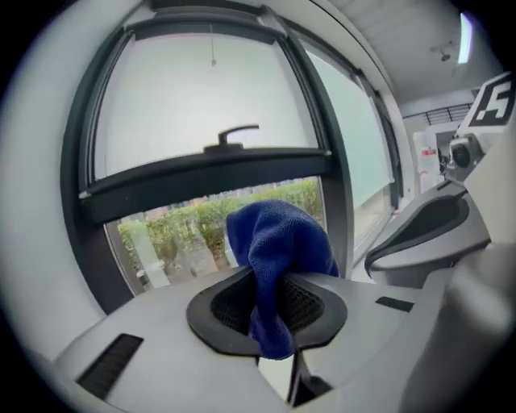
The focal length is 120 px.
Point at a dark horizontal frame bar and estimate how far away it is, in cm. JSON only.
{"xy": [153, 185], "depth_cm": 22.4}
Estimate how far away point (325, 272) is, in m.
0.088
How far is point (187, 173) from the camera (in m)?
0.256
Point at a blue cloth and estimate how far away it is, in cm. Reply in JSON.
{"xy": [272, 237], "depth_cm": 9.0}
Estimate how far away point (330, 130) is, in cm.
41.1
